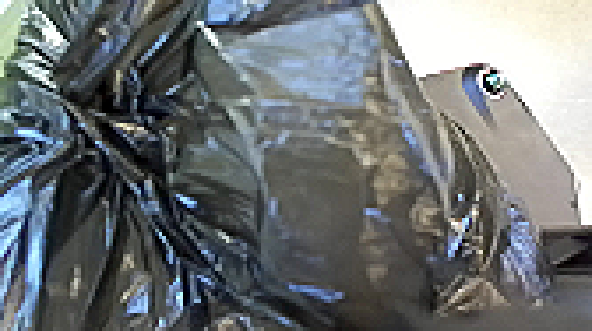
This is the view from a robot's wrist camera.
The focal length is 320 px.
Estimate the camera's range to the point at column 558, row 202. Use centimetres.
53.5 centimetres
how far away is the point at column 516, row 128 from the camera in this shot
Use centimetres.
55.0 centimetres
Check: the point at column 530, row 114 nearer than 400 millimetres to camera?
No
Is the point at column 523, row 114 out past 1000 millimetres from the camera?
No
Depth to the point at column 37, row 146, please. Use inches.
5.3 inches
